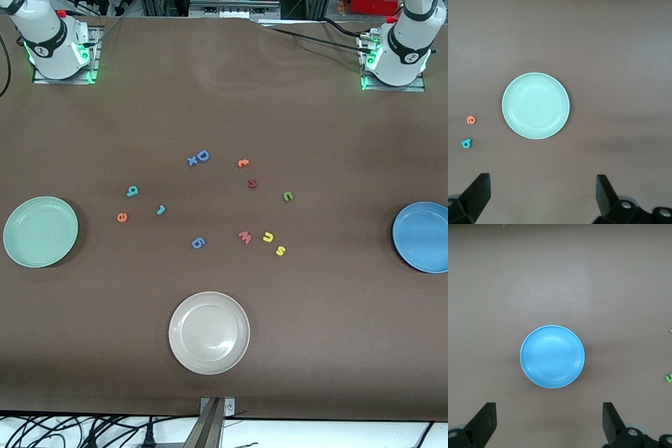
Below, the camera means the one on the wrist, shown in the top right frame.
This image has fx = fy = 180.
In the wrist camera image, pointing straight at the green plate @ (536, 105) requires the gripper to move up.
The side offset from the fingertips to the green plate @ (536, 105) works out to 2 inches to the left.
The forward distance from the fingertips along the gripper's axis to the green plate @ (536, 105) is 15 inches.
